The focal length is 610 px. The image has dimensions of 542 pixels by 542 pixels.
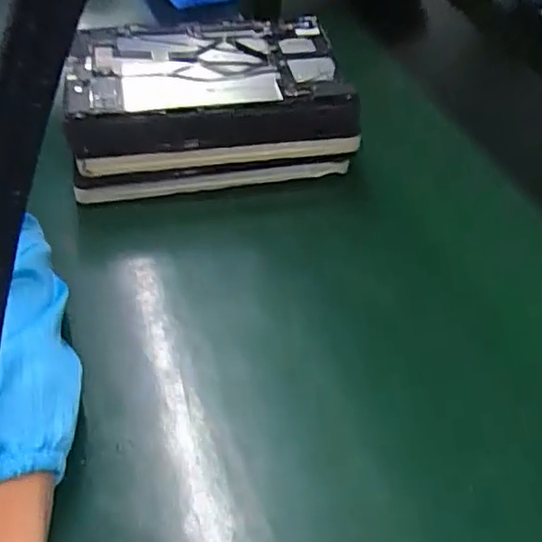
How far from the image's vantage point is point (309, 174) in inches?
22.13

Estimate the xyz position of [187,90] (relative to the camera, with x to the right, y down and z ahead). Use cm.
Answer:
(-7.3, -15.8, 53.3)

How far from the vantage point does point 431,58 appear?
0.914 m

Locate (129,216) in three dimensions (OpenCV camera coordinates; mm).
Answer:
(-128, -49, 550)

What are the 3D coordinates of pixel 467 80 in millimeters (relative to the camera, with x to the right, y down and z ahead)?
(297, -289, 925)

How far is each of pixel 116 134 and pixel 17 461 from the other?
27.9 cm

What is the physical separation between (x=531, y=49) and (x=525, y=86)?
57mm

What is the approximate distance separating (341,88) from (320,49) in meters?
0.077

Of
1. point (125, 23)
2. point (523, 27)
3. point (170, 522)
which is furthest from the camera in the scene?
point (523, 27)

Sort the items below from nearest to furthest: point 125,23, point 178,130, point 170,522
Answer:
point 170,522, point 178,130, point 125,23

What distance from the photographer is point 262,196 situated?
0.567 metres

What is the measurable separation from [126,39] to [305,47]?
6.59 inches

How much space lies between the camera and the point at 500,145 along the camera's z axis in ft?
3.416

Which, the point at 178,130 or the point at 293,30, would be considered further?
the point at 293,30

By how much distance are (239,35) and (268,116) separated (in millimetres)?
112

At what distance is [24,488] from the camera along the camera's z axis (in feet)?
0.984

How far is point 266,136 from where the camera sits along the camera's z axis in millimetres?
519

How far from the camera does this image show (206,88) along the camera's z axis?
52.6 cm

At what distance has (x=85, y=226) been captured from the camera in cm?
55.0

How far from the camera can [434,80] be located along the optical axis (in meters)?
0.931

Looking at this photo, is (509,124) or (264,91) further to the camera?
(509,124)

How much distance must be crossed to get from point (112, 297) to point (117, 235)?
92mm

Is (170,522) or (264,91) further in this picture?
(264,91)
